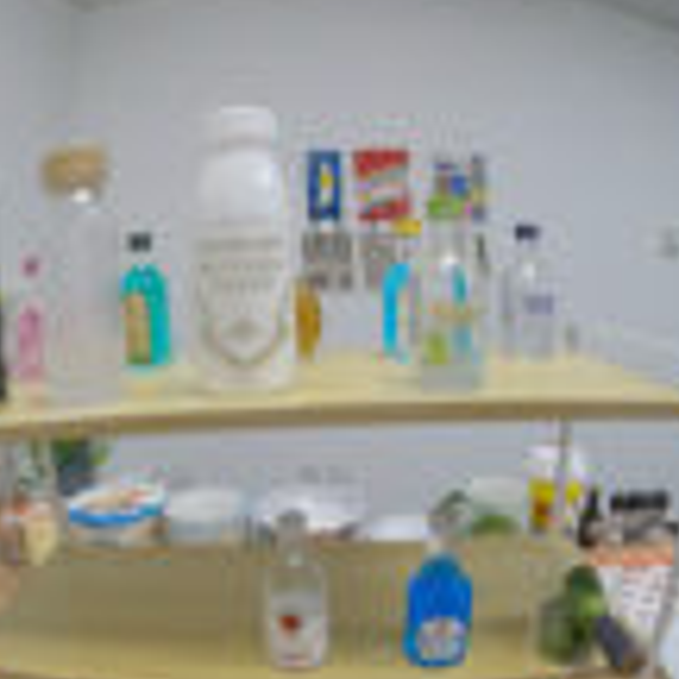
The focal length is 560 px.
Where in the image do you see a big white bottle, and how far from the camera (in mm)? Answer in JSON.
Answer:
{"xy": [242, 248], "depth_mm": 257}

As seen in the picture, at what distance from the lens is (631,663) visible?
0.711 feet

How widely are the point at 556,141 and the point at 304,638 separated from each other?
2.213m

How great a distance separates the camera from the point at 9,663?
27.1cm

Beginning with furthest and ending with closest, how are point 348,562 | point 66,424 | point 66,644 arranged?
point 348,562 > point 66,644 > point 66,424

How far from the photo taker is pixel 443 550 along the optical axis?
0.288 metres

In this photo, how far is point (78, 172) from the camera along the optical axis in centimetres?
26.2

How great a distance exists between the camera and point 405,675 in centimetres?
27.7

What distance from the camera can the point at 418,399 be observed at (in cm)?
25.2

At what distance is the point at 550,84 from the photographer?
2.002 meters

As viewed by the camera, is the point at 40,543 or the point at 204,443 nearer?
the point at 40,543

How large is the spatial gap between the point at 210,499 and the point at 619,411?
0.614 meters

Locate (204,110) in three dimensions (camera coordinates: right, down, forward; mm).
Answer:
(-508, -935, 1996)

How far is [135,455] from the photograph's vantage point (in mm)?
2127

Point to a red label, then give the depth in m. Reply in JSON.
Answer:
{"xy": [292, 600], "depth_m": 0.278}

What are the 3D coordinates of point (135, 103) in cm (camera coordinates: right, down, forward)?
(-79.4, -100.7, 198.2)

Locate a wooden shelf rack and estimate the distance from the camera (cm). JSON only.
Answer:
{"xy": [323, 399], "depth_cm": 25.9}

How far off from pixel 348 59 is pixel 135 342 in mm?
1981

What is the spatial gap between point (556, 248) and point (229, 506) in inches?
70.51

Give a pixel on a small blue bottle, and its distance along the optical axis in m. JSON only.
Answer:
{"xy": [436, 612], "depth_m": 0.278}

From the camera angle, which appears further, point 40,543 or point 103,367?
point 40,543
